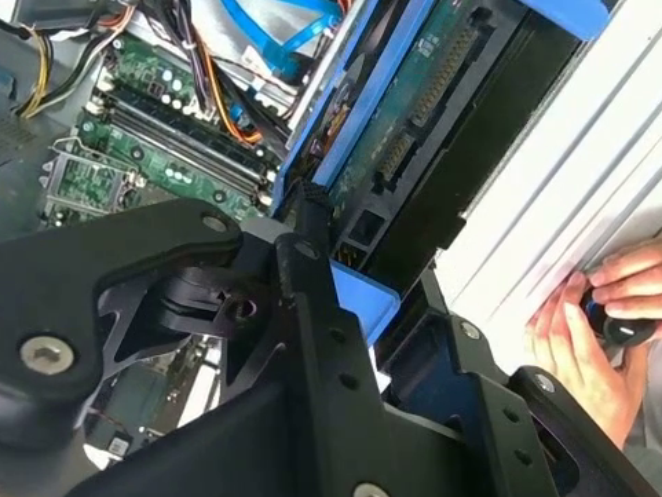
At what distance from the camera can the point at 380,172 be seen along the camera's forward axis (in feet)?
0.413

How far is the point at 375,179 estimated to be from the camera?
0.127 meters

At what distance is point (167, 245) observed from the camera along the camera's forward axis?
0.096 m

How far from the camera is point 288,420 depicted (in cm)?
7.6

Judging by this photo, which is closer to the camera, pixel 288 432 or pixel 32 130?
pixel 288 432

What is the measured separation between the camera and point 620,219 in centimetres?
48.2

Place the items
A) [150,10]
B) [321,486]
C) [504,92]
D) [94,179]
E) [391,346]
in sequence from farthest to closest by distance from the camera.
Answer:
[94,179]
[150,10]
[391,346]
[504,92]
[321,486]

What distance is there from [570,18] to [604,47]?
14.81 inches

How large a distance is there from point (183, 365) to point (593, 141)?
16.06 inches

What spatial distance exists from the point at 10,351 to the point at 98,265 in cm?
2.3

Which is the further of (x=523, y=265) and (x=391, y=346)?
(x=523, y=265)

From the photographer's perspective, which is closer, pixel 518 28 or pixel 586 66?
pixel 518 28

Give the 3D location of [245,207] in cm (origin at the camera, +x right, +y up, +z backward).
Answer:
(-7.2, 3.5, -46.4)

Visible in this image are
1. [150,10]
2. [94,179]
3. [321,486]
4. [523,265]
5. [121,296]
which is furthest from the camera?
[523,265]

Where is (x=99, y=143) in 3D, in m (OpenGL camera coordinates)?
(-0.189, 0.085, -0.444)

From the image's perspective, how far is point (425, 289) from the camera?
0.446 ft

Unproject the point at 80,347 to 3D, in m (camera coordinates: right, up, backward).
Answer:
(-0.031, -0.012, -0.067)

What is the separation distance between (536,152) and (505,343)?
190mm

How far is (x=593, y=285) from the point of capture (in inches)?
19.00

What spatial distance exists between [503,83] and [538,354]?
447 mm

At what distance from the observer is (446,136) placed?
0.392ft

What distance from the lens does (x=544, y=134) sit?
0.452 metres

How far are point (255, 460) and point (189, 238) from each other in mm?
46
